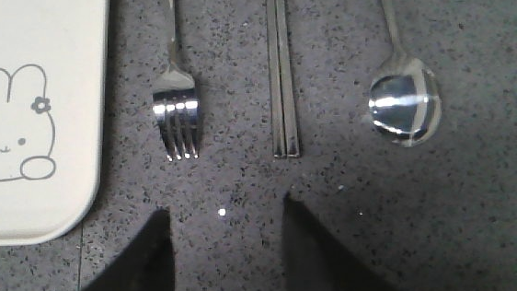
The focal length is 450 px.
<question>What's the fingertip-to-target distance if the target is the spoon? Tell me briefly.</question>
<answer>Distance from the fingertips to the spoon: 16.3 centimetres.</answer>
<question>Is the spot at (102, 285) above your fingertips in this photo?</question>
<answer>No.</answer>
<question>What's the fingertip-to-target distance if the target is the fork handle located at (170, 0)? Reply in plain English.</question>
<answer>Distance from the fingertips to the fork handle located at (170, 0): 19.4 centimetres.</answer>
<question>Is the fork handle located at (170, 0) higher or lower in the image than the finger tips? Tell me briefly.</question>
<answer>The fork handle located at (170, 0) is higher in the image.</answer>
